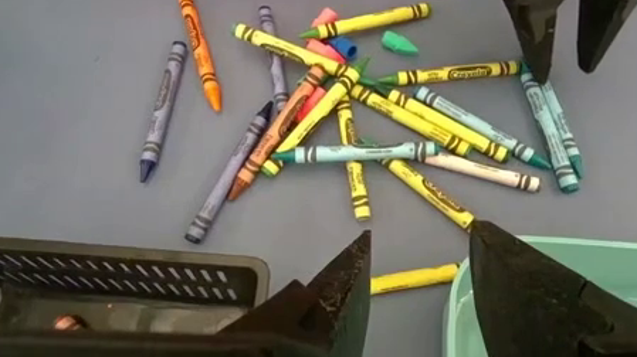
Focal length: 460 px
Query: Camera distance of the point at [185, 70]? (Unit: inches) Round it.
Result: Around 11 inches.
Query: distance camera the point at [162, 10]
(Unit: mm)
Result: I'd estimate 309 millimeters.
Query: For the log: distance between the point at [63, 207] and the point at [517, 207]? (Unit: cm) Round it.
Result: Just about 25 centimeters.
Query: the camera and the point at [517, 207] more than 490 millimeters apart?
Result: No.
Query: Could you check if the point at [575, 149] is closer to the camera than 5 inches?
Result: No.
